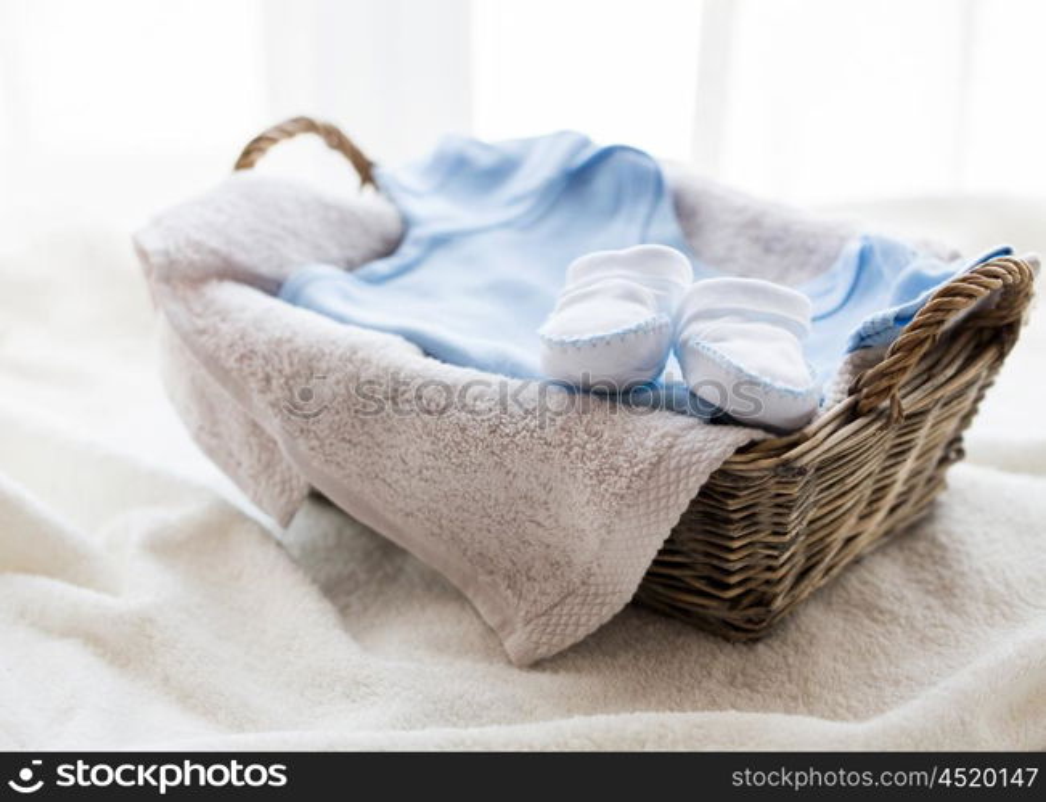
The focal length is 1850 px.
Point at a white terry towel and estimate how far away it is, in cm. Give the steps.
Location: (400, 429)
Edge pixels: (159, 309), (694, 492)
Apparent span = sqrt((694 - 159)**2 + (492 - 309)**2) = 565 px
Physical span ~ 25.4 cm
Depth = focal length * physical span / apparent span = 1850 * 25.4 / 565 = 83.2 cm
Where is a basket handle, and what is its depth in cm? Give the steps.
Location: (937, 322)
Edge pixels: (857, 402), (1025, 262)
Apparent span = sqrt((1025 - 857)**2 + (402 - 262)**2) = 219 px
Physical span ~ 9.0 cm
Depth = focal length * physical span / apparent span = 1850 * 9.0 / 219 = 76.0 cm
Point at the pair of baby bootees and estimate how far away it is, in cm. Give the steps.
Location: (690, 322)
Edge pixels: (558, 302), (809, 367)
Apparent span = sqrt((809 - 558)**2 + (367 - 302)**2) = 259 px
Physical span ~ 10.7 cm
Depth = focal length * physical span / apparent span = 1850 * 10.7 / 259 = 76.4 cm
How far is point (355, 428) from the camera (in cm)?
83.0
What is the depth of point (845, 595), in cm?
85.6
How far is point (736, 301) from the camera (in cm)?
77.3
